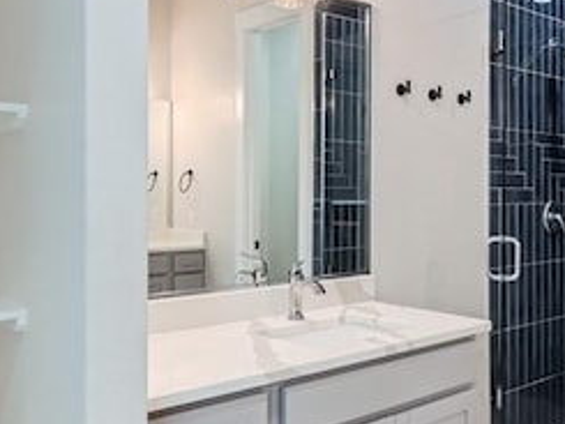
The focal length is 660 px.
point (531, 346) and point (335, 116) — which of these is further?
point (531, 346)

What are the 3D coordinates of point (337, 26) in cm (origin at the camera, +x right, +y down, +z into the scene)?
(21, -68, 239)

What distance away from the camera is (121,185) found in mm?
1146

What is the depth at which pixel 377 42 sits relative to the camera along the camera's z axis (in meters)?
2.50

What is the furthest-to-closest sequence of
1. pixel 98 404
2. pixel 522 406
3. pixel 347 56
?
pixel 522 406 → pixel 347 56 → pixel 98 404

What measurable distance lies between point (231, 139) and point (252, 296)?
0.52m

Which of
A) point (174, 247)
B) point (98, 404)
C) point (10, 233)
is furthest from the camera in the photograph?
point (174, 247)

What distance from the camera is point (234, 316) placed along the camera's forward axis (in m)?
2.14

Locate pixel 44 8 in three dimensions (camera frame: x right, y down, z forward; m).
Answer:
(-0.44, -0.38, 1.26)

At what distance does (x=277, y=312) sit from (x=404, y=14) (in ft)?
4.22

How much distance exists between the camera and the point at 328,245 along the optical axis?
2386 mm

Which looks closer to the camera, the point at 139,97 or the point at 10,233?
the point at 139,97

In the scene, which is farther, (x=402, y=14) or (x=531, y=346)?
(x=531, y=346)

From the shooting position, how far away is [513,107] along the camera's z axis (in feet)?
10.0

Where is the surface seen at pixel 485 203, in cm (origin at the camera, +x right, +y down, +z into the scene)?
(92, -4, 293)

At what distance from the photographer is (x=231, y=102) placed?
7.02 ft

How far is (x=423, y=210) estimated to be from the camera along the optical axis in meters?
2.68

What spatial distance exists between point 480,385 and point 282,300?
1.16 metres

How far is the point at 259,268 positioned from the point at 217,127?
482mm

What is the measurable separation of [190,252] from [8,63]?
0.81 meters

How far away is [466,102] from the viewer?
2.83m

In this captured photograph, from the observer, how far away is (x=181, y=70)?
2.05m
